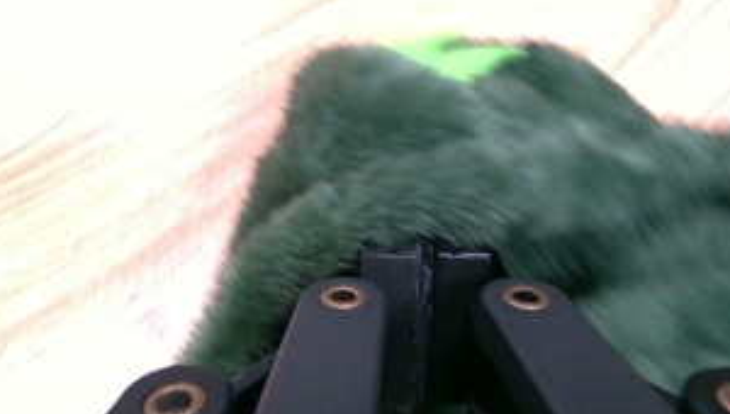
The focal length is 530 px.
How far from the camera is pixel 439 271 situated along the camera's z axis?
0.082 m

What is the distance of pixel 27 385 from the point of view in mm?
92

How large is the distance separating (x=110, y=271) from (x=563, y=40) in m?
0.131

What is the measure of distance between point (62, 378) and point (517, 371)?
0.262 feet

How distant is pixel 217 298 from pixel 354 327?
0.033 metres

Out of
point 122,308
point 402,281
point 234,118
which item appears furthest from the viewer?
point 234,118

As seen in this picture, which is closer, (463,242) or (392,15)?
(463,242)

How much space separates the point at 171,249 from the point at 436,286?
57 millimetres

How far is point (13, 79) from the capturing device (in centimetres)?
12.0

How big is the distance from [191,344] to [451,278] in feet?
0.151

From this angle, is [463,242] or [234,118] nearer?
[463,242]

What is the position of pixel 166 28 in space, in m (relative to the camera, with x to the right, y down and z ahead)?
(-0.051, -0.046, 0.134)

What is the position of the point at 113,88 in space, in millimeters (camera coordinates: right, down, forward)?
(-60, -28, 123)

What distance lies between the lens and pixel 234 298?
0.285ft

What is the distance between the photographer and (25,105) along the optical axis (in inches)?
4.63

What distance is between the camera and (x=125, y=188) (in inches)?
4.40

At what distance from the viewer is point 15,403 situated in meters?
0.090

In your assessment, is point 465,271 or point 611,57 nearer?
point 465,271

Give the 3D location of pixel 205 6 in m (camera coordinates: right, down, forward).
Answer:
(-0.042, -0.053, 0.139)

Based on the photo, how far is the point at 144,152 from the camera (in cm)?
11.6

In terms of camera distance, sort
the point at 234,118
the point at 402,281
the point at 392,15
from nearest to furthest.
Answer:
1. the point at 402,281
2. the point at 234,118
3. the point at 392,15

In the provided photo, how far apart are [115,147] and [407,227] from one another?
72mm

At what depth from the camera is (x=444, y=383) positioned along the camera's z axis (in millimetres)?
82
